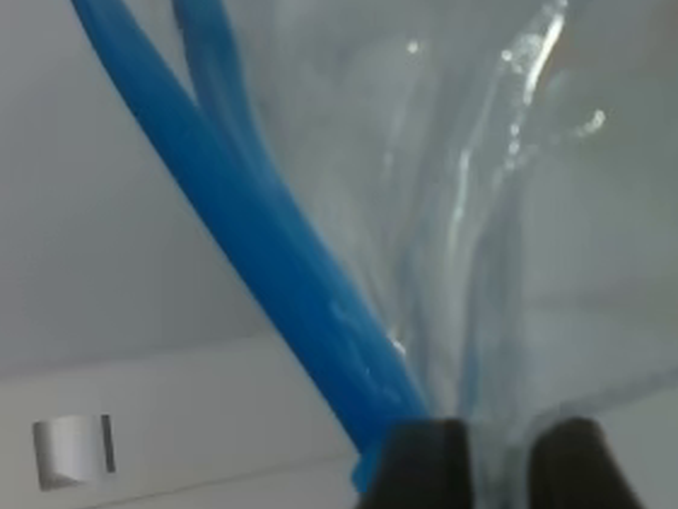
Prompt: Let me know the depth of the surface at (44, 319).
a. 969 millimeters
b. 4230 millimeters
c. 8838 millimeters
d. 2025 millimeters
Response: a

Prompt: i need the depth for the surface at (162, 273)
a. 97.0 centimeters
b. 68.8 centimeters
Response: a

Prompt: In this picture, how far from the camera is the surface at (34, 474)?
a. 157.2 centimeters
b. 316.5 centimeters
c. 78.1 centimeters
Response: a

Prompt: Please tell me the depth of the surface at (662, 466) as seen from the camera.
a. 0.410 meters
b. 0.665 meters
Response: a

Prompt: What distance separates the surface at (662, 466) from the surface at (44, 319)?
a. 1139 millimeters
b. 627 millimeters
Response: b

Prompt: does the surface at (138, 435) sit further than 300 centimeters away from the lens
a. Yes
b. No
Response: b

